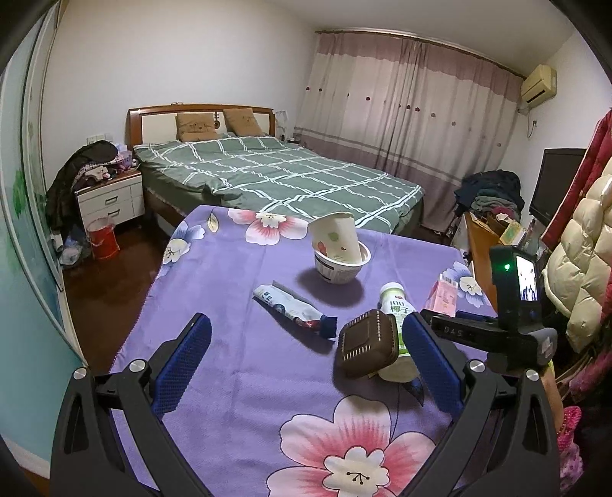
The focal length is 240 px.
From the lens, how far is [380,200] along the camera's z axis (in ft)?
4.327

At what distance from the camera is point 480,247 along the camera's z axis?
111.6 cm

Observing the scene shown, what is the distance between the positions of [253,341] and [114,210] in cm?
181.4

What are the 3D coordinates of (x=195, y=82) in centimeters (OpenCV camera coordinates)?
(-108.6, -169.8, 171.4)

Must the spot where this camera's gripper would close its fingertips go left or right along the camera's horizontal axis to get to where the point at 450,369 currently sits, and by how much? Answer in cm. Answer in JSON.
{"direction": "right", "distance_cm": 5.3}

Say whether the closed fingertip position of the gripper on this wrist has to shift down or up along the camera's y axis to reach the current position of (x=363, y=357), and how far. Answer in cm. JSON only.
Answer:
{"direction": "down", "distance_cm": 6.6}

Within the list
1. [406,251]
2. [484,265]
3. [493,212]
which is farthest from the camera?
[493,212]

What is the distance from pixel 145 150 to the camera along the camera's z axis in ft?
4.916

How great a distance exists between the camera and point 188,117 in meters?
1.765

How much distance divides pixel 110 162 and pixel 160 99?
82.4 centimetres

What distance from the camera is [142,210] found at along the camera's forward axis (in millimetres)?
1569

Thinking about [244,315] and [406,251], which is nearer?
[244,315]

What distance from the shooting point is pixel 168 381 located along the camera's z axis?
64mm

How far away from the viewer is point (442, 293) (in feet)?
0.988

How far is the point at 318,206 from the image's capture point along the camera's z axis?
108.1cm

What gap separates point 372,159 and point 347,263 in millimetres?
2944

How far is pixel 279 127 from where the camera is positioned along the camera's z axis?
2.974 m

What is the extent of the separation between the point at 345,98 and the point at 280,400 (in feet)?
11.287

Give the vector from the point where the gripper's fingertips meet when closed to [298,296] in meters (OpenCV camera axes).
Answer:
(-0.007, 0.027, 0.193)

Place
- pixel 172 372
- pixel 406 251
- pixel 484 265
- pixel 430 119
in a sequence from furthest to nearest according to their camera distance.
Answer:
pixel 430 119
pixel 484 265
pixel 406 251
pixel 172 372

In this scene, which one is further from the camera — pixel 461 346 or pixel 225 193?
pixel 225 193

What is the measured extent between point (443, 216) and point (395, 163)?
2.981 feet

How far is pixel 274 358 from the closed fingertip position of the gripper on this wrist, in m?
0.137

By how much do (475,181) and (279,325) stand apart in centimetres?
249.8

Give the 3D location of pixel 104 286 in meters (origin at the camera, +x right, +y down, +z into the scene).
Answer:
(-1.242, 0.214, 1.060)

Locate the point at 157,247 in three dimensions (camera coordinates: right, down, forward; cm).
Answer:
(-106.7, -3.7, 148.0)
